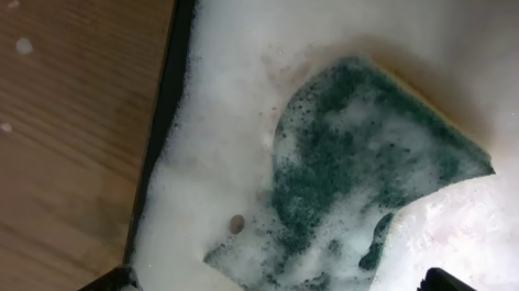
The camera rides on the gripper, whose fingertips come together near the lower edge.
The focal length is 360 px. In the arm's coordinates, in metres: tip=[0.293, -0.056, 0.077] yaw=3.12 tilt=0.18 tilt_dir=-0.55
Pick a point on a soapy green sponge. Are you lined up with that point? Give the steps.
Soapy green sponge: at (366, 181)
Where the gripper would land: (303, 174)
Offset right in the picture: about 0.029 m
Offset up in the picture: about 0.000 m
Picture right, in the arm's axes = (cos(yaw), sin(yaw)) = (cos(3.12), sin(3.12)) = (-1.000, 0.022)
Picture up, in the arm's axes = (-sin(yaw), cos(yaw)) = (-0.022, -1.000)
Move = offset right * picture right + offset up * picture up = 0.029 * (-1.000, 0.022) + 0.000 * (-0.022, -1.000) = (-0.029, 0.001) m
New position = tip + move = (0.293, -0.056) + (-0.029, 0.001) = (0.264, -0.055) m
Distance to move = sqrt((-0.029)^2 + 0.001^2) = 0.029 m
Lined up (within 0.02 m)? 0.029 >= 0.02, so no
